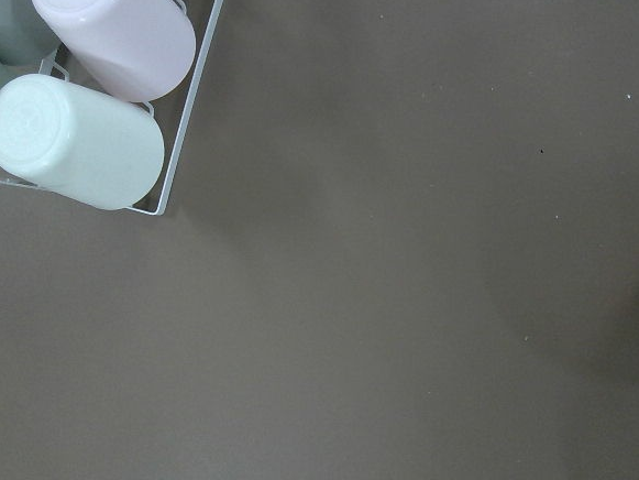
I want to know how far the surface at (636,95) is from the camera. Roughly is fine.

approximately 0.41 metres

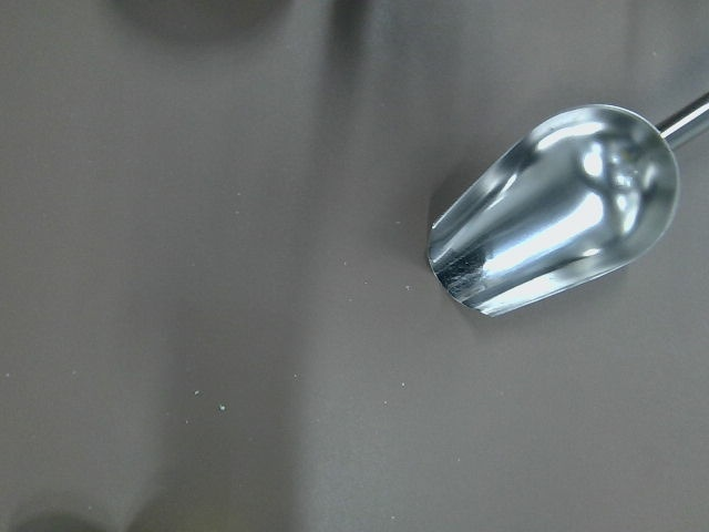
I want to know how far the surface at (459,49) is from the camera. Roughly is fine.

approximately 0.34 metres

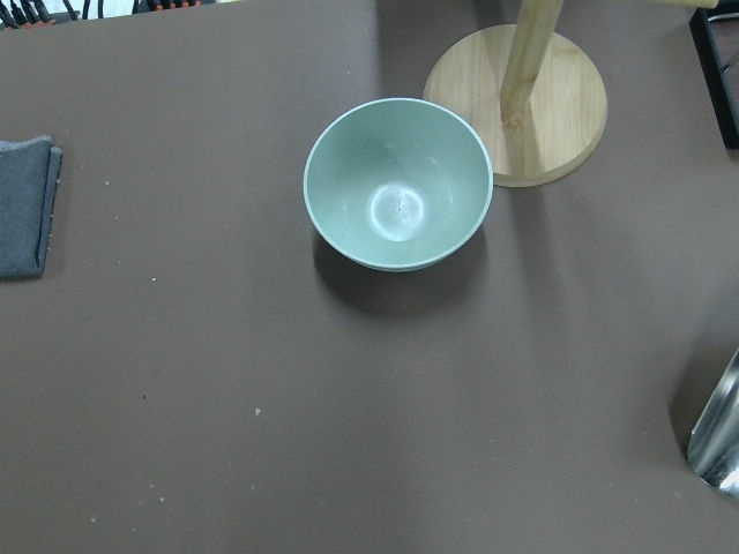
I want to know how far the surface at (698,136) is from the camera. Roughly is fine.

approximately 0.43 metres

